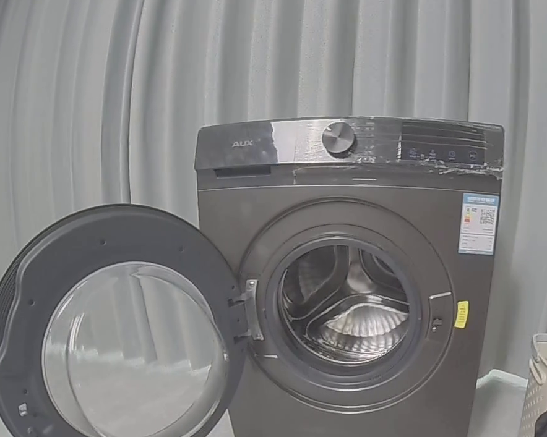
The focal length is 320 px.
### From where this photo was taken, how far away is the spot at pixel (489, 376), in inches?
37.8 inches

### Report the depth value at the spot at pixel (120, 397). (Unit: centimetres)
118.4 centimetres

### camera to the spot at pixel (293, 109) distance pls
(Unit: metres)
1.198 metres

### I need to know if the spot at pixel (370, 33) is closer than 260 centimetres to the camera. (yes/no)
yes

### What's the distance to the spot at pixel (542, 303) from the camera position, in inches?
33.4 inches

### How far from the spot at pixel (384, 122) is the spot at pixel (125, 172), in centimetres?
112.9 centimetres

